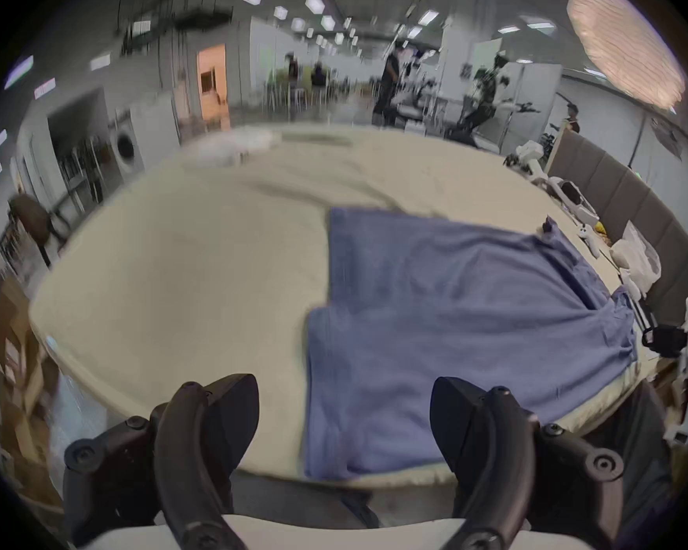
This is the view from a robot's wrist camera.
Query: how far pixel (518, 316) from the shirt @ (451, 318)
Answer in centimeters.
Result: 10.7 cm
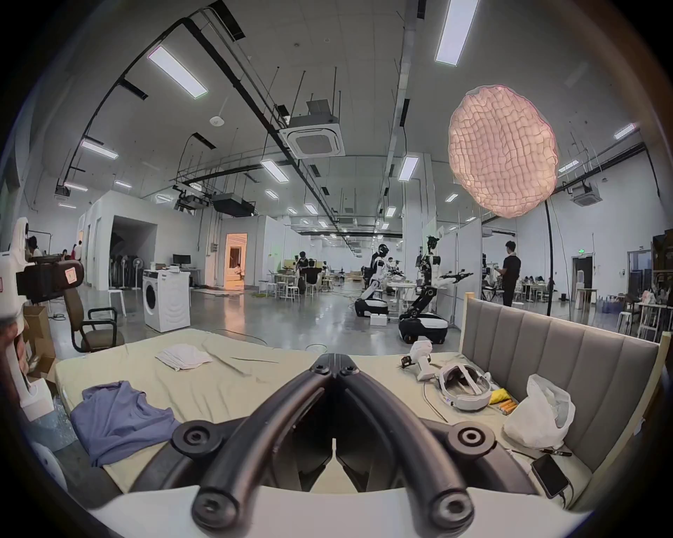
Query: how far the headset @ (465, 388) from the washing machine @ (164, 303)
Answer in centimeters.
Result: 317.1 cm
